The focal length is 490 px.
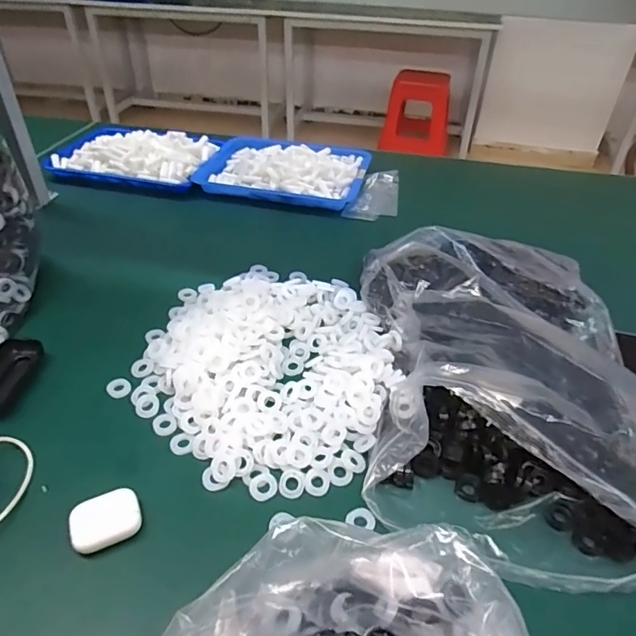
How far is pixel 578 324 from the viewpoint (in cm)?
62.6

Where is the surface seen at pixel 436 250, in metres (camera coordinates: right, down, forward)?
(0.168, -0.096, 0.700)

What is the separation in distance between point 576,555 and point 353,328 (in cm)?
34.7

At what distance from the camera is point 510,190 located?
1277 millimetres

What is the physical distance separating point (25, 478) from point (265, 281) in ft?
1.289

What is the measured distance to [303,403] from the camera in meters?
0.558

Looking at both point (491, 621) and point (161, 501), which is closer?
point (491, 621)

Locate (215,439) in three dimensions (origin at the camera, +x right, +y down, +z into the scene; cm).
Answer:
(-10.5, 12.5, 50.7)

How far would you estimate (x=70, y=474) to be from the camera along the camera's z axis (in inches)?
19.43

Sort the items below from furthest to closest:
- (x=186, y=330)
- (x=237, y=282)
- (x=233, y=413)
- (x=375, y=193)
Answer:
(x=375, y=193), (x=237, y=282), (x=186, y=330), (x=233, y=413)

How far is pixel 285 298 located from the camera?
69.6 cm

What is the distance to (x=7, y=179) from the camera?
2.121ft

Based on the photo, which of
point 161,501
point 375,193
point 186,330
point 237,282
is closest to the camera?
point 161,501

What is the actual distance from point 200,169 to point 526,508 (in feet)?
2.836

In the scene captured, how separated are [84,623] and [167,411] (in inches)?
8.37

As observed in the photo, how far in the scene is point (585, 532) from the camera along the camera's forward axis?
45.8 cm

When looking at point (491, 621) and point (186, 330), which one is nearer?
point (491, 621)

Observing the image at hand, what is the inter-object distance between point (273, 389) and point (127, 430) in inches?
6.52

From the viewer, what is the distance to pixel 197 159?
3.447 feet

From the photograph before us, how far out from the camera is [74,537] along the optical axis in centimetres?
42.6

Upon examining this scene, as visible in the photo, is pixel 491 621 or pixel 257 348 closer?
pixel 491 621

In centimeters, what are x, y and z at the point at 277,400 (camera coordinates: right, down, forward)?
(-4.6, 9.4, 56.4)
